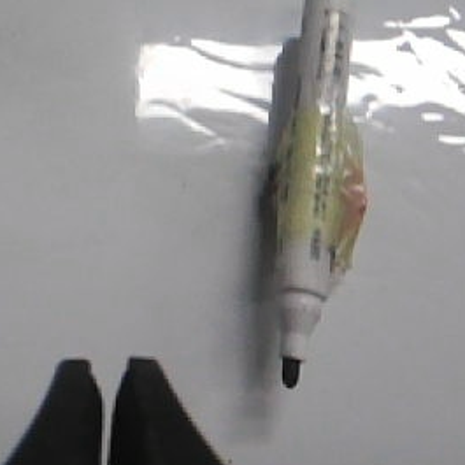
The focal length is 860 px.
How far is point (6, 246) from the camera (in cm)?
26.6
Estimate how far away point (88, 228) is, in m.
0.270
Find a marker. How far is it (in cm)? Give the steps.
Position in the image: (314, 148)
Edge pixels: (274, 181), (361, 178)
Span in the image = √((361 − 274)² + (181 − 178)²) = 87 px
True span ≈ 2.6 cm
Distance from the camera = focal length × true span / span in the image = 860 × 2.6 / 87 = 25.7 cm
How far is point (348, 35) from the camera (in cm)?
27.0
